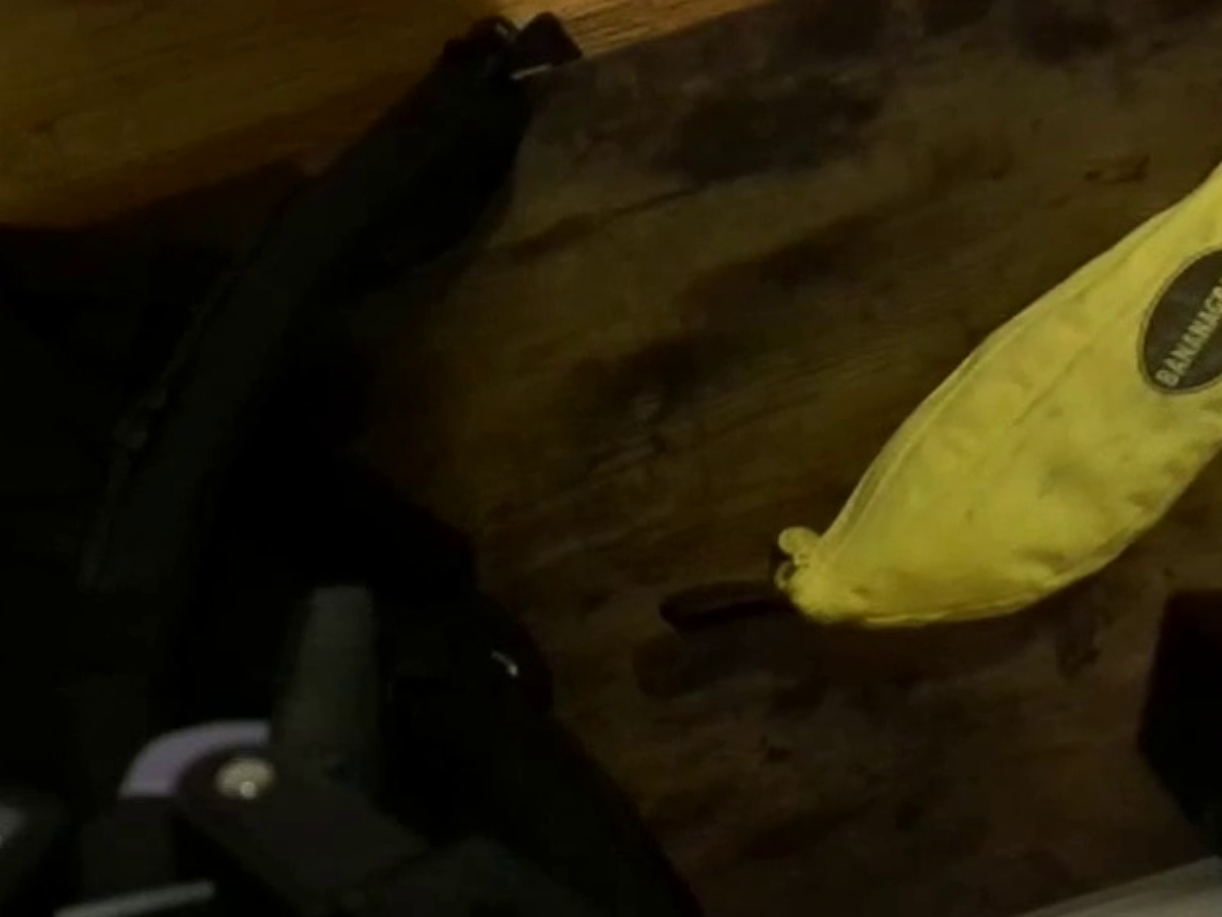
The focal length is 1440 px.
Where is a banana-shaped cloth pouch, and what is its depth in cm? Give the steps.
Pixel: (1070, 430)
Edges: (1004, 323), (1169, 507)
Size in the image = sqrt((1169 - 1004)**2 + (507 - 323)**2) = 247 px
True size ~ 7.7 cm
Distance from the camera = focal length * true size / size in the image = 1440 * 7.7 / 247 = 44.9 cm
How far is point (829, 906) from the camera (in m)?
0.546
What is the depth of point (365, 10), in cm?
119.4
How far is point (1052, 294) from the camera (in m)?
0.473
